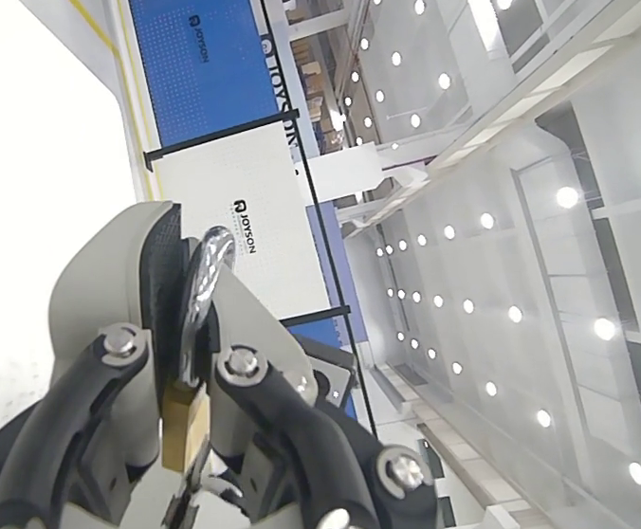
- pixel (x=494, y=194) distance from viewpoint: 5.91 meters.
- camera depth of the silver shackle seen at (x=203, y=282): 0.11 meters.
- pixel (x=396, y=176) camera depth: 6.03 meters.
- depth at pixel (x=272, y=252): 3.20 meters.
